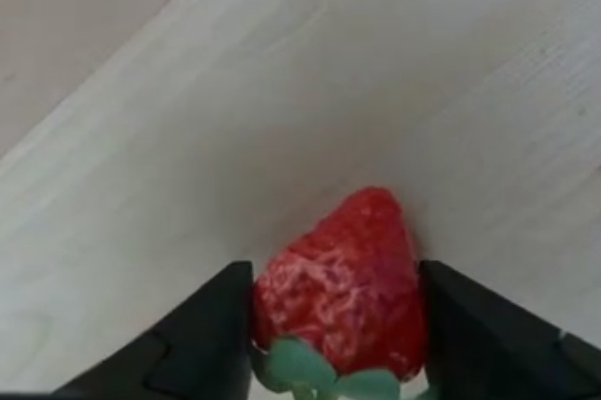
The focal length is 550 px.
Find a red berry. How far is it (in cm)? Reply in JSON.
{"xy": [339, 298], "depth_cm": 9.5}
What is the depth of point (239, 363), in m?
0.086
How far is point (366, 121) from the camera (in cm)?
11.4
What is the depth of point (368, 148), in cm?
11.6
